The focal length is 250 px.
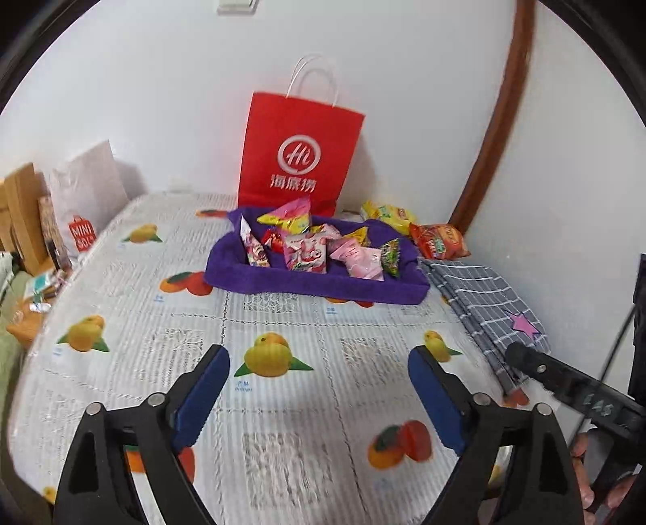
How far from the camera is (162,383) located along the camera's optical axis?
0.202 meters

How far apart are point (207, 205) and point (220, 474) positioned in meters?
0.544

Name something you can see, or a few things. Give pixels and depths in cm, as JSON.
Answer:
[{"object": "fruit-print cloth", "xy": [283, 335], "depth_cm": 29.9}, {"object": "purple tray", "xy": [315, 285], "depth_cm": 35.7}]

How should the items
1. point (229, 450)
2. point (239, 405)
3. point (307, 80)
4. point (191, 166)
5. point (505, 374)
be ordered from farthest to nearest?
point (191, 166), point (307, 80), point (505, 374), point (239, 405), point (229, 450)

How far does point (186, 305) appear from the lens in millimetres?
292

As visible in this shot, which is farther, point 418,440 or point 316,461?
point 418,440

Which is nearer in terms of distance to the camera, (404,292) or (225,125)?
(404,292)

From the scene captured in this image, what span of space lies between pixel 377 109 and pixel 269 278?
51.0 cm

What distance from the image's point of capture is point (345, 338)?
32.0 cm

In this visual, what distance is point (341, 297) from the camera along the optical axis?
14.71 inches

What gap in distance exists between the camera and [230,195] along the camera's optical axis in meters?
0.599

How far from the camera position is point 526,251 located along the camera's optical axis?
0.514m

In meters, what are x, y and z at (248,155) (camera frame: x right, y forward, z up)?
(-0.142, 0.439, 0.251)

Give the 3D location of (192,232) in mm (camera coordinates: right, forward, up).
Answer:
(-243, 429, 94)

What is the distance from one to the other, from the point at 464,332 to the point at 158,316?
1.588ft

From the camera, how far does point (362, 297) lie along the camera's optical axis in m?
0.380

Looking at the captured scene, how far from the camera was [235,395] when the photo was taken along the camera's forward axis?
0.220 m

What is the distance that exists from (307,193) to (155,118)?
1.436 feet
